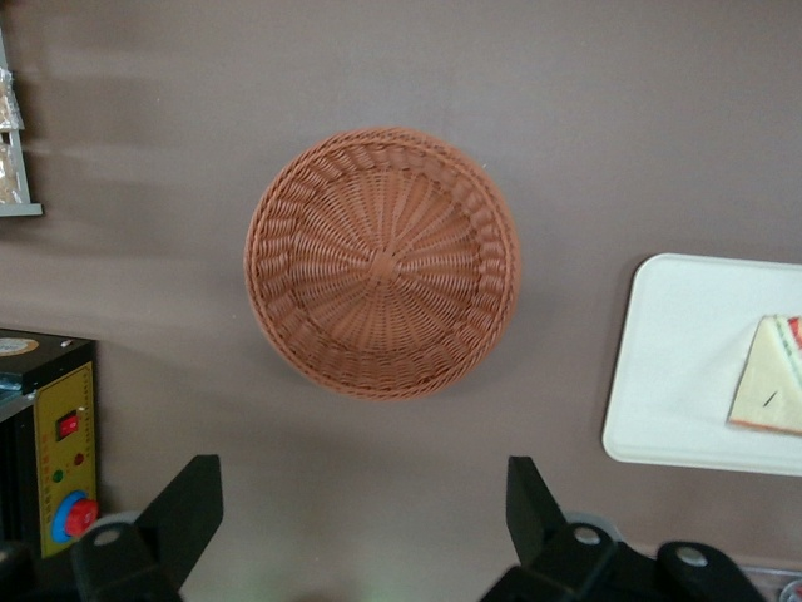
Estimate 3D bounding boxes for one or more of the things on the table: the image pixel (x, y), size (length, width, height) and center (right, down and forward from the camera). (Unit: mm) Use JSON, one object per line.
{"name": "brown wicker basket", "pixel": [382, 264], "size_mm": [281, 281, 60], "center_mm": [-20, -36, 541]}

